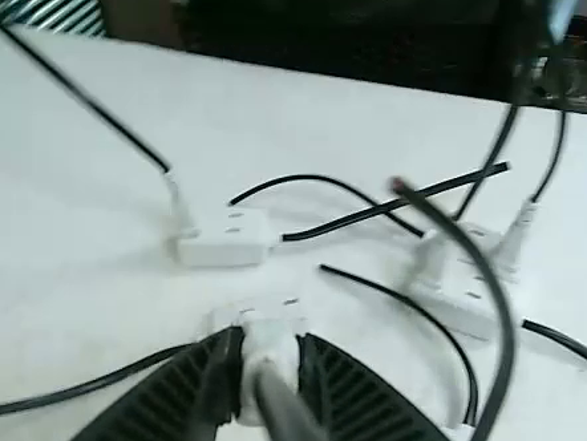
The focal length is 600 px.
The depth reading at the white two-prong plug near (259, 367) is 4.7 inches.
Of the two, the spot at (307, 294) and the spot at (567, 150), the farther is the spot at (567, 150).
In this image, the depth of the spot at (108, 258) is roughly 13.2 inches.
